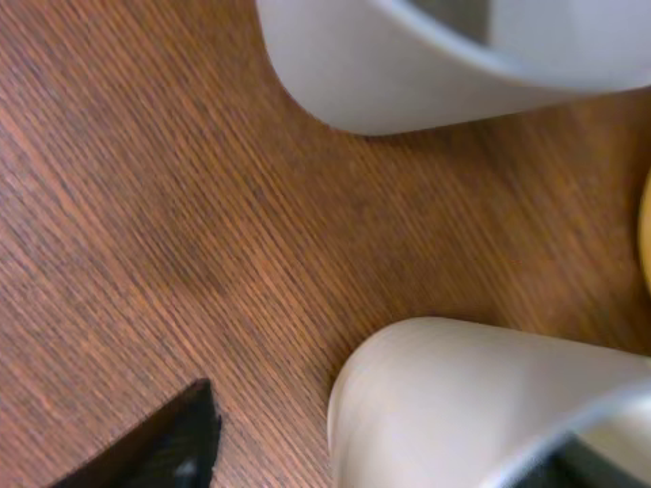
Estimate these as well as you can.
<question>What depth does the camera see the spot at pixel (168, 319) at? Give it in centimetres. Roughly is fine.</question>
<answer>roughly 12 cm</answer>
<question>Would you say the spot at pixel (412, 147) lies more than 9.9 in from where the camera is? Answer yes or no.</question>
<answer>no</answer>
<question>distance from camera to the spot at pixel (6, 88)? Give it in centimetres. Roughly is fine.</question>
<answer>roughly 11 cm</answer>
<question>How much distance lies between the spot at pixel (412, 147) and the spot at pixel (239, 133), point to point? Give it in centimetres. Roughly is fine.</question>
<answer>roughly 5 cm</answer>
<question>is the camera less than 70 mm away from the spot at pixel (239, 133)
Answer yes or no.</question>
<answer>no</answer>
